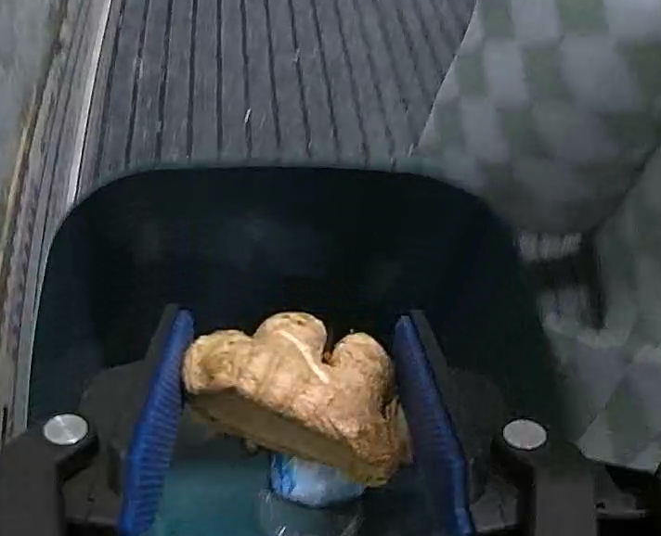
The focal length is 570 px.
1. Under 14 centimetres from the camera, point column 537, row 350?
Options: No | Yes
No
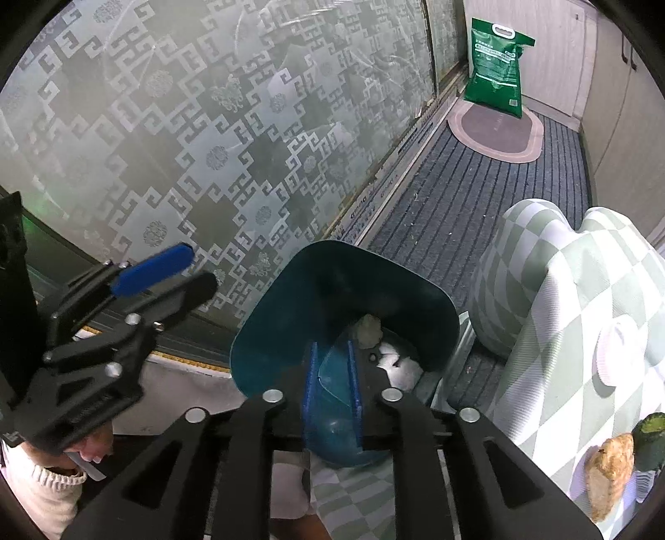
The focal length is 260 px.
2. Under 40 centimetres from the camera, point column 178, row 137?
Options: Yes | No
Yes
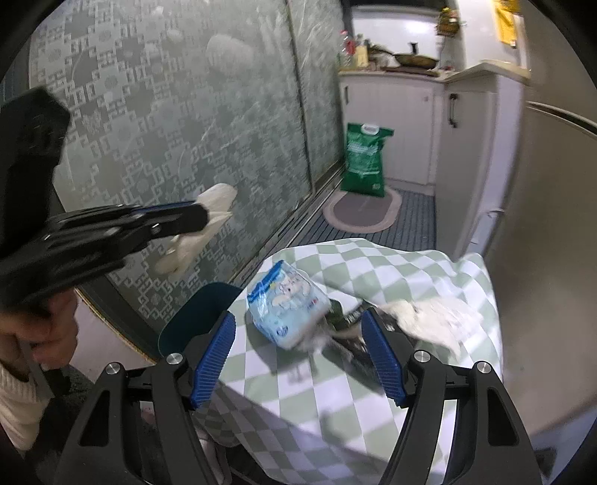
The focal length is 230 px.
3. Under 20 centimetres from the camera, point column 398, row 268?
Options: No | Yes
No
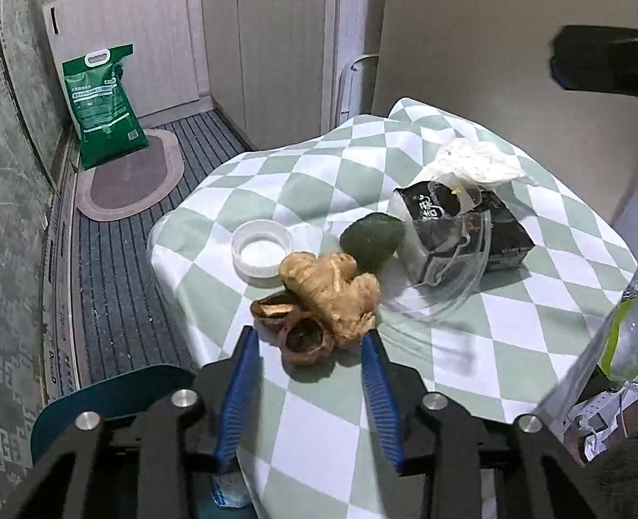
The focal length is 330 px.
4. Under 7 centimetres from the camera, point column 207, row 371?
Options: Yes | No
No
